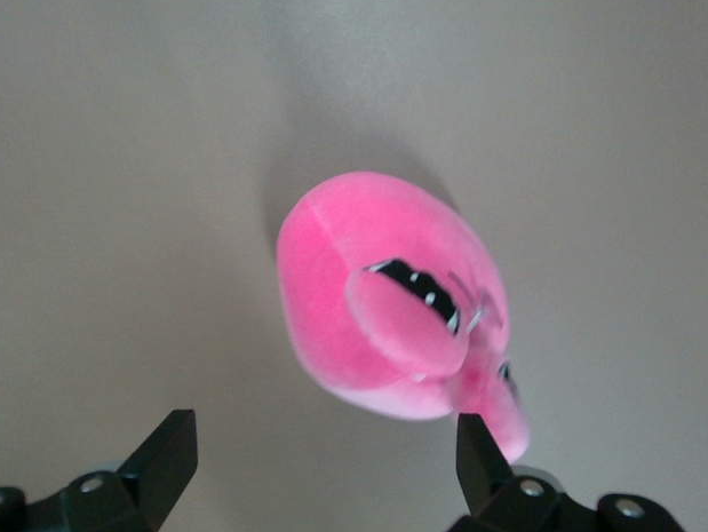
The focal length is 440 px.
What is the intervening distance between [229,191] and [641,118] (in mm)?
326

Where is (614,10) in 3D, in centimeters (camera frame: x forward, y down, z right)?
(32.2, -18.6, 19.0)

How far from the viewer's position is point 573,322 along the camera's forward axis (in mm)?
383

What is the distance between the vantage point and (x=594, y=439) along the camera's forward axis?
1.347ft

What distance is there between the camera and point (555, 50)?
1.061 feet

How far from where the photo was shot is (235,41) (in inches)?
12.39

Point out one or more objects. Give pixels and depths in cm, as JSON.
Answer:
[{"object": "pink toy", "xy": [387, 315], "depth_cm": 17.3}]

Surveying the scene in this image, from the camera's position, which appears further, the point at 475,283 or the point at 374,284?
the point at 475,283

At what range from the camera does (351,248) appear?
22.3 cm

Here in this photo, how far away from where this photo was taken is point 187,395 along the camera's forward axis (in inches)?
14.89

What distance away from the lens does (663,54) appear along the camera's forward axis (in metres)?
0.33

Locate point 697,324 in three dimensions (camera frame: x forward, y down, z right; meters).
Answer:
(0.392, 0.052, 0.307)

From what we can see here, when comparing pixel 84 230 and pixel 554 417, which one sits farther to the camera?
pixel 554 417

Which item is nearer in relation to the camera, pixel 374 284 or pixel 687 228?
pixel 374 284

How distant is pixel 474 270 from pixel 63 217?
31.6 cm

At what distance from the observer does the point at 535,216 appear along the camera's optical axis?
35.9cm

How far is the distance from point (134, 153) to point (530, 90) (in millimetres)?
300

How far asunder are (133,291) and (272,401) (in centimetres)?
14.7
